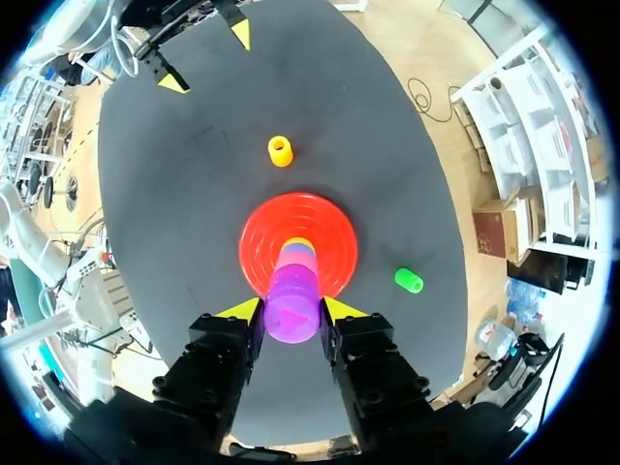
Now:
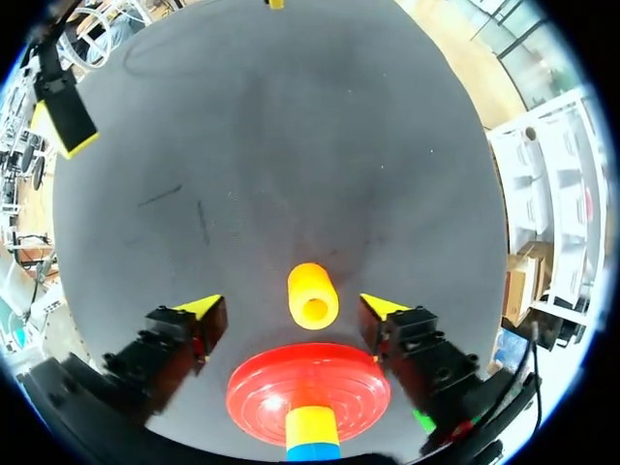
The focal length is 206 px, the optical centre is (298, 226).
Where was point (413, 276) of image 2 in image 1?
[339, 146]
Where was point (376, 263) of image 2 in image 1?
[315, 140]
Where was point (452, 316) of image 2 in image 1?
[382, 174]
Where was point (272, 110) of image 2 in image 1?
[256, 86]
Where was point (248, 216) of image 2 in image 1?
[250, 130]
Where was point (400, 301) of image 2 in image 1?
[335, 160]
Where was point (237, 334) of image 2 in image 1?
[247, 192]
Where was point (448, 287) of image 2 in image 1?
[368, 153]
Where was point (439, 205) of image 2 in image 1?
[348, 112]
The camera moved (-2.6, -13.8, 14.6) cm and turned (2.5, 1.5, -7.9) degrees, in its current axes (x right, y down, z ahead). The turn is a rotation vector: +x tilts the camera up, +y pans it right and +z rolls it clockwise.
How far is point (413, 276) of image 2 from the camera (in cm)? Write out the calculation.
In image 1: (339, 146)
Lens distortion: too large to triangulate
Estimated depth ≈ 14.6 cm
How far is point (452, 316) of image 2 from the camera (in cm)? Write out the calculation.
In image 1: (382, 174)
Lens distortion: too large to triangulate
Estimated depth ≈ 14.7 cm
